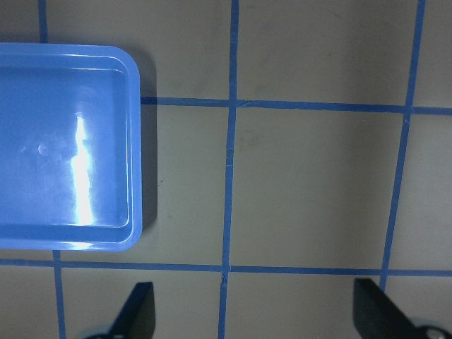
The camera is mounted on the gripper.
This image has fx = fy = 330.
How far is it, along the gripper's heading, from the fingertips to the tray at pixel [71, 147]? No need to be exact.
291 millimetres

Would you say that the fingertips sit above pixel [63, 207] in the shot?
No

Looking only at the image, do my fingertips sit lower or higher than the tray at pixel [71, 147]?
Lower

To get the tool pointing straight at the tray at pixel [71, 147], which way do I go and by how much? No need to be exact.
Left by 225 millimetres, then up by 61 millimetres

